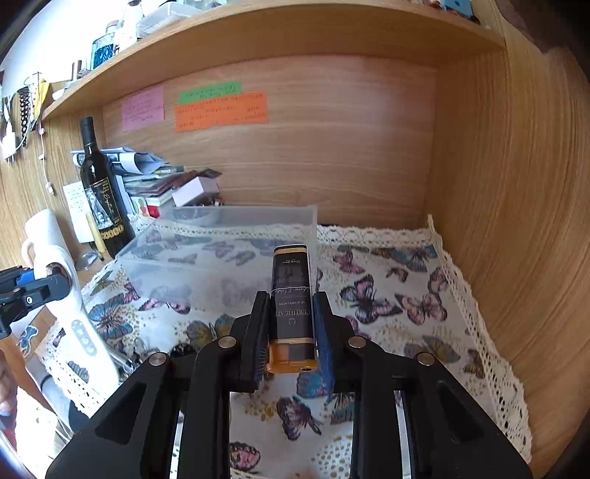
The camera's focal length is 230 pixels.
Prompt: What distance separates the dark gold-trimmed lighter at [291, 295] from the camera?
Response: 0.118 m

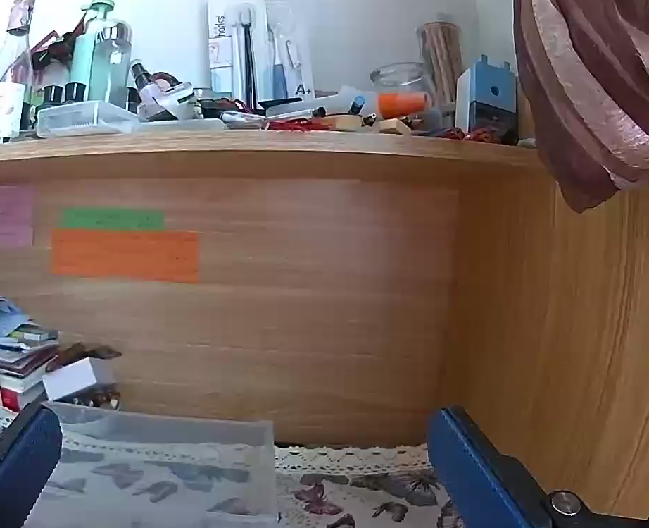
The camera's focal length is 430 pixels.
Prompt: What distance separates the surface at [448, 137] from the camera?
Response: 0.316 m

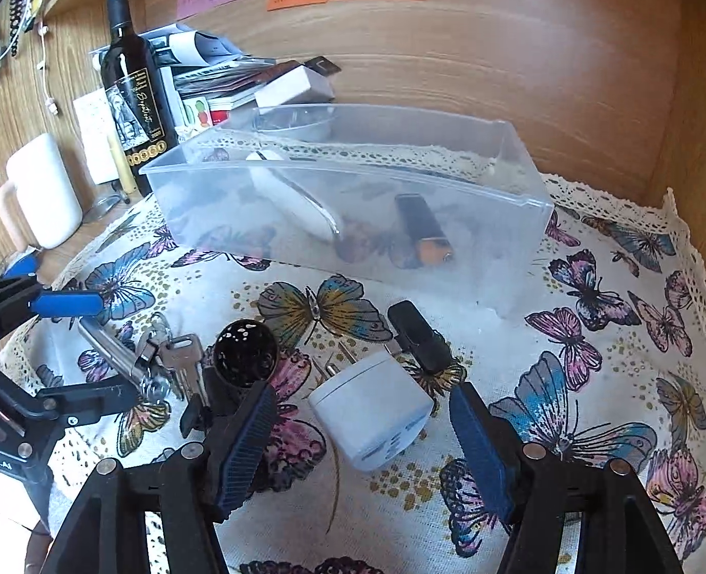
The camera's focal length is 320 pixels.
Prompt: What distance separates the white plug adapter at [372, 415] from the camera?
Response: 0.096 m

